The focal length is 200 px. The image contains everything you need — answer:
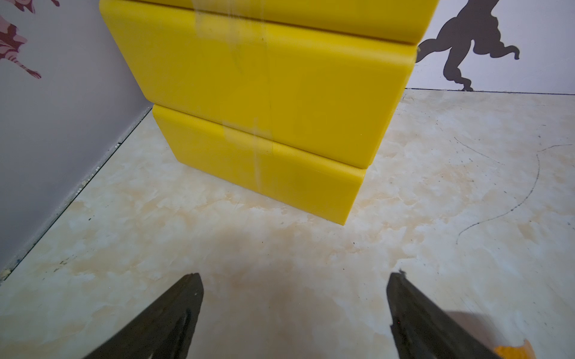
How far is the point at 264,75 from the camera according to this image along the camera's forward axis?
12.2 cm

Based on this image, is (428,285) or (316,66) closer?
(316,66)

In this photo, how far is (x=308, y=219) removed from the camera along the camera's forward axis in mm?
202

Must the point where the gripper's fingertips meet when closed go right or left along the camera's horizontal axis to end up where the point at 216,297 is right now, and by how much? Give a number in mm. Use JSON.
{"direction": "left", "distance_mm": 58}

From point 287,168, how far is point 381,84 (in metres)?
0.09

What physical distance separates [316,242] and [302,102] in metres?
0.12

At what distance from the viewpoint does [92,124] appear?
0.30m

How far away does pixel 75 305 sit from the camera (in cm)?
15.1

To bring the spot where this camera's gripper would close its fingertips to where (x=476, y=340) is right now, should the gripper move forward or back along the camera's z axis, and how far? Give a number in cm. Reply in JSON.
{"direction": "back", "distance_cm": 3.6}

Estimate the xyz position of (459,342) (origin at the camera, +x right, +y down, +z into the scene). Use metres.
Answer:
(0.049, 0.046, 0.058)

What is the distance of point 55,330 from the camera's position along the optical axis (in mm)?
141

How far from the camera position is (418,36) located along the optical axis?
0.287 ft

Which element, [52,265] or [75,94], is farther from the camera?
[75,94]

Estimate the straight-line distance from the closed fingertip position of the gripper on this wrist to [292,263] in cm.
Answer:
8.3

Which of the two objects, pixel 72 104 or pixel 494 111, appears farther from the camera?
pixel 494 111

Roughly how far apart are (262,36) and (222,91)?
0.160 ft

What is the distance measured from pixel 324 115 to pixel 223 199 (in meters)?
0.14

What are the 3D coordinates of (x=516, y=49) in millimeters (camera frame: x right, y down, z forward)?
(431, -217, 380)

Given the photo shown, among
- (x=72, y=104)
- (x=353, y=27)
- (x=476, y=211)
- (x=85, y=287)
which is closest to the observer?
(x=353, y=27)

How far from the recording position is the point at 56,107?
253 mm

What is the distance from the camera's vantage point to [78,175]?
276mm

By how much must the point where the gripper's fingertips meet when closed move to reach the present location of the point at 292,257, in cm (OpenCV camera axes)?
(0.2, 2.1, 8.3)

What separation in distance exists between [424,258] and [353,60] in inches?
6.83

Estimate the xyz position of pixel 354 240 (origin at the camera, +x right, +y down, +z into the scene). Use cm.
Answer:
(6.1, 6.1, 18.9)

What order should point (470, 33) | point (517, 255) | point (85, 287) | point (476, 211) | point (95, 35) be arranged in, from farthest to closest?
1. point (470, 33)
2. point (95, 35)
3. point (476, 211)
4. point (517, 255)
5. point (85, 287)

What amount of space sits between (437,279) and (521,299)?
0.06 metres

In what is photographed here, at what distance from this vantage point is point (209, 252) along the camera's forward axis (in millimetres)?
179
